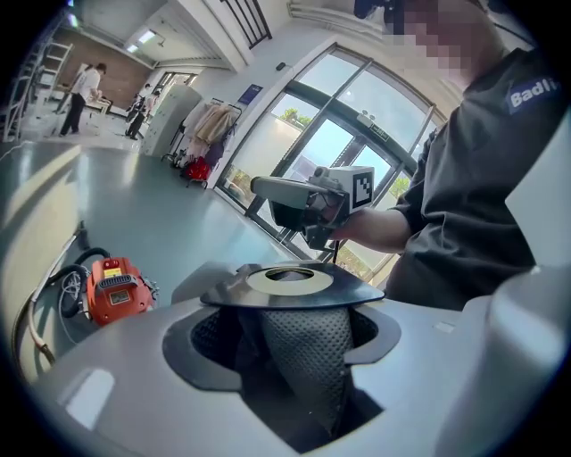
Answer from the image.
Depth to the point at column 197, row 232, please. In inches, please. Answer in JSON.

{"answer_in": 53}

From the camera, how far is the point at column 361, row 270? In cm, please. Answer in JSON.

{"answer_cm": 236}

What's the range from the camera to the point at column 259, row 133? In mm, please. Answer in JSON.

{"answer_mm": 2194}

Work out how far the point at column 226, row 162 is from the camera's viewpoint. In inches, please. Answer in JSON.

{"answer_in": 90}

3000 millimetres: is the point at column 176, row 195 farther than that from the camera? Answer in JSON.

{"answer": false}

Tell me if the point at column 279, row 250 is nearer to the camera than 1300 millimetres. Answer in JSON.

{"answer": false}

